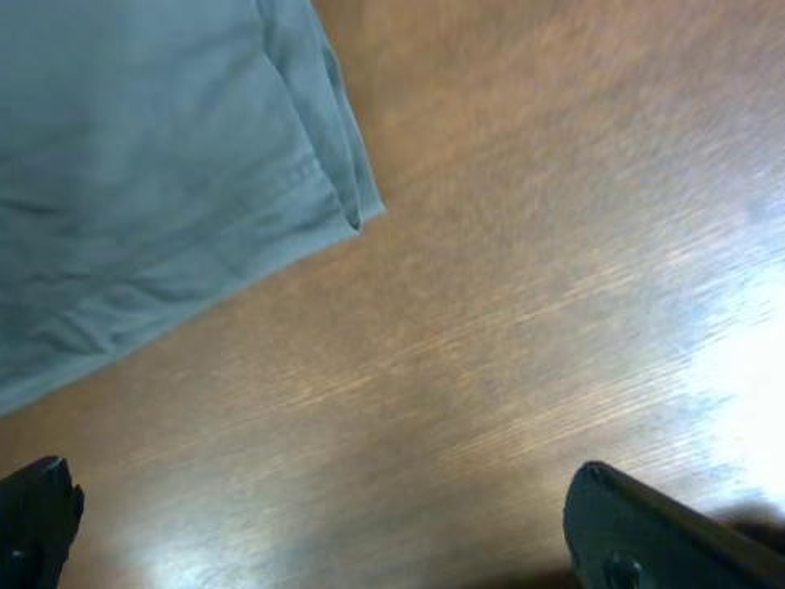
[request] Is the grey cloth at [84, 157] at a distance of less than 500 mm from the tips of the gripper fingers? (Y/N)
[reply] Y
